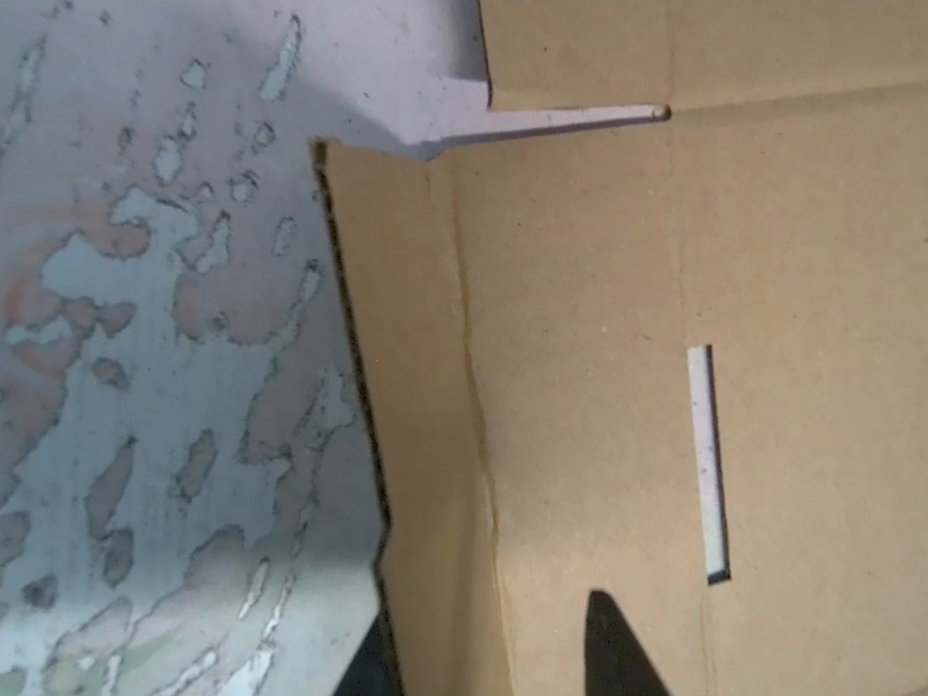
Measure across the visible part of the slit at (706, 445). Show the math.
True size: about 5.6 cm
Edge pixels: (698, 347), (719, 582)
Apparent size = sqrt((719 - 698)^2 + (582 - 347)^2) = 236 px
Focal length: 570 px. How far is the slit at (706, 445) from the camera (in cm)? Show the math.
Distance from the camera = focal length * true size / apparent size = 570 * 5.6 / 236 = 13.5 cm
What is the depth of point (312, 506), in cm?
12.0
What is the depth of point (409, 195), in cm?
11.5
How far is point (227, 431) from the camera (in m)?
0.115
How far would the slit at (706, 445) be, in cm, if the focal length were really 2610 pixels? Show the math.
Distance from the camera = focal length * true size / apparent size = 2610 * 5.6 / 236 = 61.9 cm
